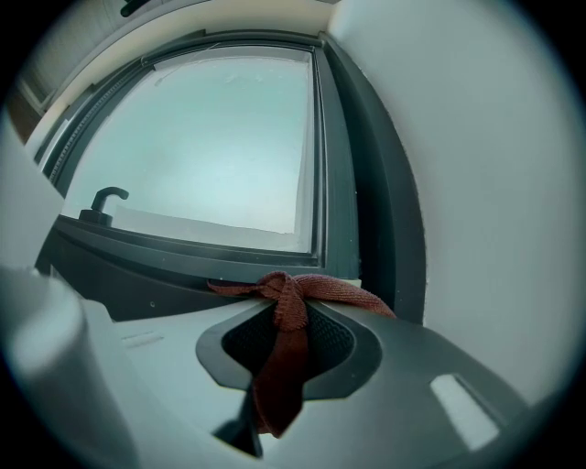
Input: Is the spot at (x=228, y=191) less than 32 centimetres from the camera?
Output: yep
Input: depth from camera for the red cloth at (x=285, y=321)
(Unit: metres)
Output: About 0.087 metres.
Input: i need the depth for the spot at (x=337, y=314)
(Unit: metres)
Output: Estimated at 0.071 metres.
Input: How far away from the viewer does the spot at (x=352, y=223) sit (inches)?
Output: I'd estimate 4.5 inches.
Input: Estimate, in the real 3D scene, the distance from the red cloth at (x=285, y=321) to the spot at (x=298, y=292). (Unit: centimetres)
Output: 2.3 centimetres
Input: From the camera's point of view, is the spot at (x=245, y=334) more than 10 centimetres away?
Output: nope
